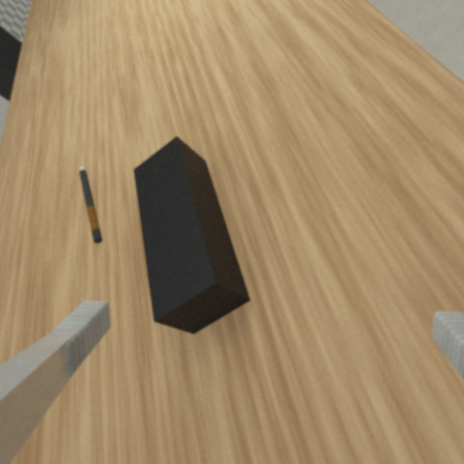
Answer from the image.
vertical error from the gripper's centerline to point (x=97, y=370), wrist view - Down 0.128m.
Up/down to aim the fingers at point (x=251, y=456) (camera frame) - Down.
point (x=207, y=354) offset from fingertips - Left 0.041m, then down 0.089m, then forward 0.117m.
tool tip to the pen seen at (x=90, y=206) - 0.335m.
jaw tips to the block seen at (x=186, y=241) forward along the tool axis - 0.133m.
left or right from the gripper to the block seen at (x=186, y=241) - Left.
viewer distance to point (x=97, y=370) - 0.302m.
